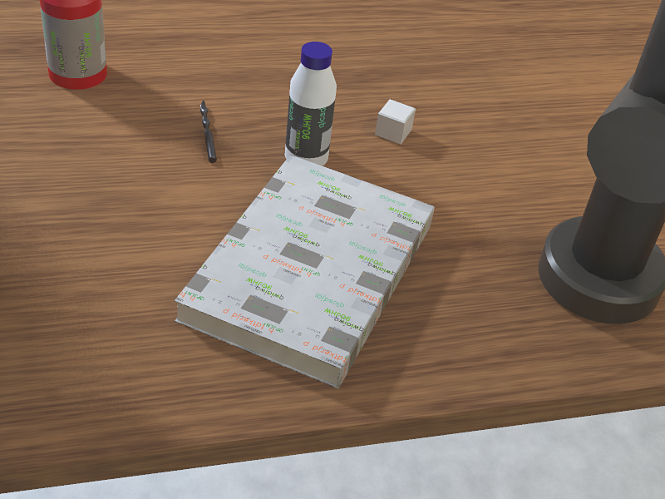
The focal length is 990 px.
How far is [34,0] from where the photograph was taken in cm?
121.8

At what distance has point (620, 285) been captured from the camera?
90.5cm

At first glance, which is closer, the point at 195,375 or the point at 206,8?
the point at 195,375

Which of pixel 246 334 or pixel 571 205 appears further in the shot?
pixel 571 205

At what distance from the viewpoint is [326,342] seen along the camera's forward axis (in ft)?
2.73

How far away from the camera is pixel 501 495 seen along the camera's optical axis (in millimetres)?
1791

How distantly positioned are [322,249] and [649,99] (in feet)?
1.03

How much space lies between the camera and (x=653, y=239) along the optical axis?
0.89 metres

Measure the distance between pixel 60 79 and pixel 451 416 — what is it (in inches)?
22.74

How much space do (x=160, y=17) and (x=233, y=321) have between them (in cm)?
52.6

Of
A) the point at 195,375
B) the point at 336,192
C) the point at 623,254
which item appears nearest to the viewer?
the point at 195,375

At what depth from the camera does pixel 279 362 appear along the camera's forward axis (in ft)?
2.78

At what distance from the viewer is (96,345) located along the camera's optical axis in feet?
2.76

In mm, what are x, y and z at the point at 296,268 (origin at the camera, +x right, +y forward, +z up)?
(-32, 892, -17)

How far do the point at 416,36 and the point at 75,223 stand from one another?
51.9 cm

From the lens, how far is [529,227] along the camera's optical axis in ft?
3.29

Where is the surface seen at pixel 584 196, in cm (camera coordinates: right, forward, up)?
(26.6, 104.7, 5.6)
